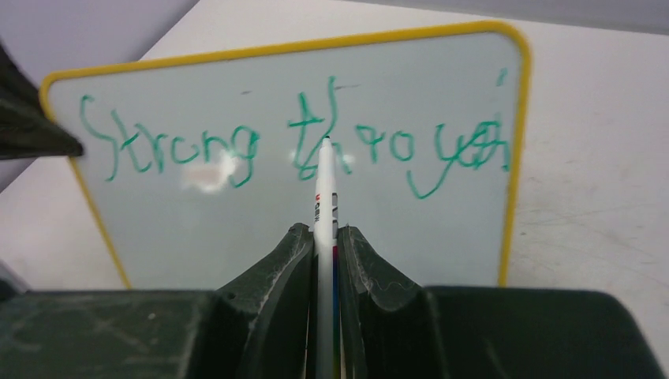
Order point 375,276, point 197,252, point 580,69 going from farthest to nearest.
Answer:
point 580,69
point 197,252
point 375,276

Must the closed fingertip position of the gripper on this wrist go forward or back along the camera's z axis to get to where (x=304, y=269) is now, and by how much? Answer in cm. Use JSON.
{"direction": "back", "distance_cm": 5.3}

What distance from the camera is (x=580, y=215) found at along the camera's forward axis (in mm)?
360

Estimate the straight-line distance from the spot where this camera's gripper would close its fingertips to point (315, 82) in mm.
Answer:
111

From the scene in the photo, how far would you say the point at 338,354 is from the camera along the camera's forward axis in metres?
0.104

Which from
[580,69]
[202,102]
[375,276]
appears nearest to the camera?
[375,276]

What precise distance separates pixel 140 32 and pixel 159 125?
2.090 ft

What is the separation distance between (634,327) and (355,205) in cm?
21.6

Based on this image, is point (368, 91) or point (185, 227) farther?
point (185, 227)

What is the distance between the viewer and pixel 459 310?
3.1cm

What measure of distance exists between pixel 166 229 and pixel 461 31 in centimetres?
27.2

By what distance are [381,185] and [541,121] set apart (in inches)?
12.27

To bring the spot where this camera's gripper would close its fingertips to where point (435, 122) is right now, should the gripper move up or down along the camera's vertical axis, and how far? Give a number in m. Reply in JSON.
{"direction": "up", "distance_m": 0.059}

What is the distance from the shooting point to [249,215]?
27.2cm

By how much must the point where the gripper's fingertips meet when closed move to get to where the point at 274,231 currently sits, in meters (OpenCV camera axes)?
(-0.043, 0.016, 0.123)

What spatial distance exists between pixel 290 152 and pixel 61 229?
1.559ft

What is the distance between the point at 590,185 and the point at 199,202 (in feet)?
1.329

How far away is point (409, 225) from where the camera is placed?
0.795 ft

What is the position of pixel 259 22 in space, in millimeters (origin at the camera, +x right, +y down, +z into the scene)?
(-149, -341, 700)

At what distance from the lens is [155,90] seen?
9.68 inches

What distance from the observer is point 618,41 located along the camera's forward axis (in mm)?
465

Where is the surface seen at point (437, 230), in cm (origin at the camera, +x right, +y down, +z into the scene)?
(7.4, 2.9, 23.9)

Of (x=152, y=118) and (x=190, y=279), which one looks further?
(x=190, y=279)

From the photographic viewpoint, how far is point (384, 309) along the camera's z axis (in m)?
0.038

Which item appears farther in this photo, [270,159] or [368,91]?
[270,159]

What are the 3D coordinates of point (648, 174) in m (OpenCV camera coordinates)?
(0.342, -0.016, 0.366)

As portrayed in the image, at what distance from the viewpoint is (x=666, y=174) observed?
1.184ft
